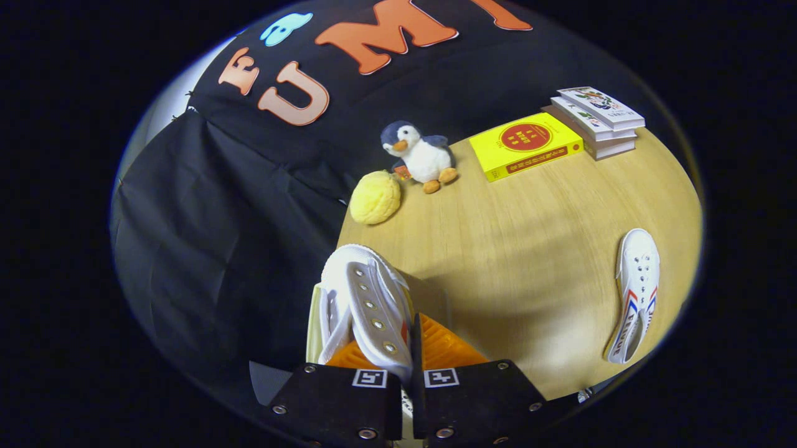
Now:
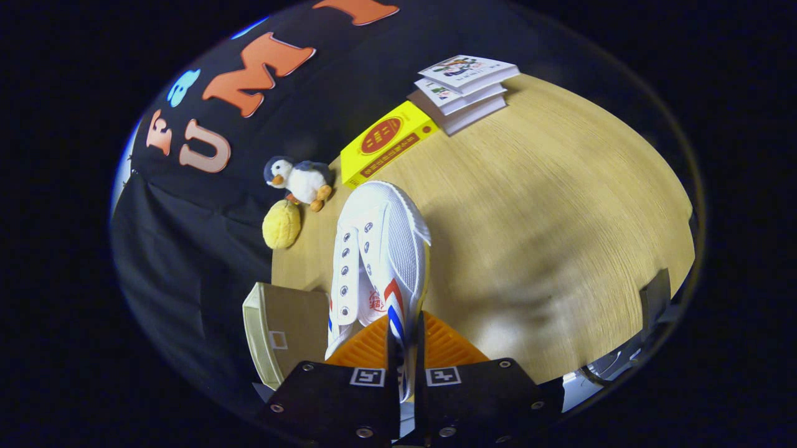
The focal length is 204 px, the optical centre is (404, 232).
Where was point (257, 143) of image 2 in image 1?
[360, 106]
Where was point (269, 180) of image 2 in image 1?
[389, 143]
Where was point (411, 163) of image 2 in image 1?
[563, 174]
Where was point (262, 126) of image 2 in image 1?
[374, 90]
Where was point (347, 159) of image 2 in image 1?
[483, 148]
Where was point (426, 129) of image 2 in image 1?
[575, 147]
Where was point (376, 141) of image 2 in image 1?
[522, 141]
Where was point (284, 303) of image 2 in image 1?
[410, 297]
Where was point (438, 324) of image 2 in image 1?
on the gripper
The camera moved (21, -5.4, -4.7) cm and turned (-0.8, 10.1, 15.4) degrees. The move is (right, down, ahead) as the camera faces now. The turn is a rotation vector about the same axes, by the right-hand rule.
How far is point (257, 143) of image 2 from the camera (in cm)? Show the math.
Match in image 1: (360, 106)
Lens distortion: too large to triangulate
Depth ≈ 59.2 cm
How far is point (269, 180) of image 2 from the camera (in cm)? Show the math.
Match in image 1: (389, 143)
Lens distortion: too large to triangulate
Depth ≈ 48.5 cm
